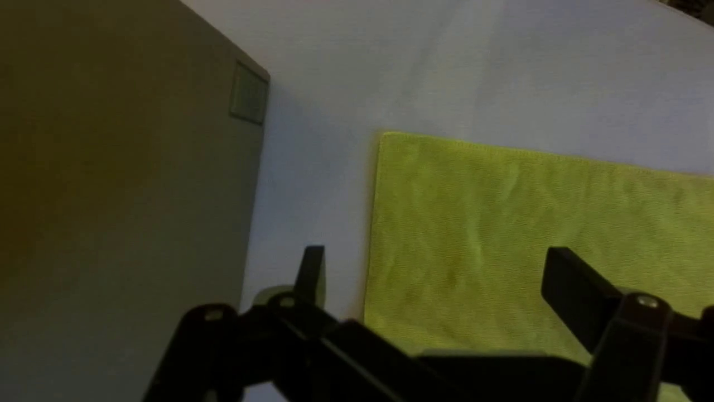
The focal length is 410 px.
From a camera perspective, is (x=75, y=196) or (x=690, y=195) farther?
(x=690, y=195)

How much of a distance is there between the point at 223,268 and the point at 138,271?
11.3 cm

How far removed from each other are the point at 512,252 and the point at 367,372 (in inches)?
11.82

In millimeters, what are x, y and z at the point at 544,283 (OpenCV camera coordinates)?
(73, 32, 161)

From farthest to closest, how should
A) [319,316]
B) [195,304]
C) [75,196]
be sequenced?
1. [195,304]
2. [75,196]
3. [319,316]

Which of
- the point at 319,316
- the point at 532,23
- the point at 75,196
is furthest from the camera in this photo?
the point at 532,23

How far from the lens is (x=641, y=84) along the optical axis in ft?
1.094

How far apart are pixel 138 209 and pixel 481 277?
27.4cm

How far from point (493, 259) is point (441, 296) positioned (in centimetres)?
5.6

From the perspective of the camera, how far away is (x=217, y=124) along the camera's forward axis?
26.9 cm

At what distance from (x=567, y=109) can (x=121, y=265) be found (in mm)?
338

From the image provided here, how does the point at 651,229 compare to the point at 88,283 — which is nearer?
the point at 88,283

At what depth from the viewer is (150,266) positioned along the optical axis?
0.723 feet

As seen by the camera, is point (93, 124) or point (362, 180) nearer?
point (93, 124)

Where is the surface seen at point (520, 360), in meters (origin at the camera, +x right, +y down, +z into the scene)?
(0.037, 0.037, 0.095)

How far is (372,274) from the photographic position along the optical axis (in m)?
0.366

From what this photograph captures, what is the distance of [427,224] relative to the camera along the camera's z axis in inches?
14.02

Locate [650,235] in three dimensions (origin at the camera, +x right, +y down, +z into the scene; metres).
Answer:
(0.244, 0.027, 0.343)

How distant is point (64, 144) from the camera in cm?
15.0

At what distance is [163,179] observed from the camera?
21.7 cm

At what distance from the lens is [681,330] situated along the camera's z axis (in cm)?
11.1

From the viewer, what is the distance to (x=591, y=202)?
0.344 metres

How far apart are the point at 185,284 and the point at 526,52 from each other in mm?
314
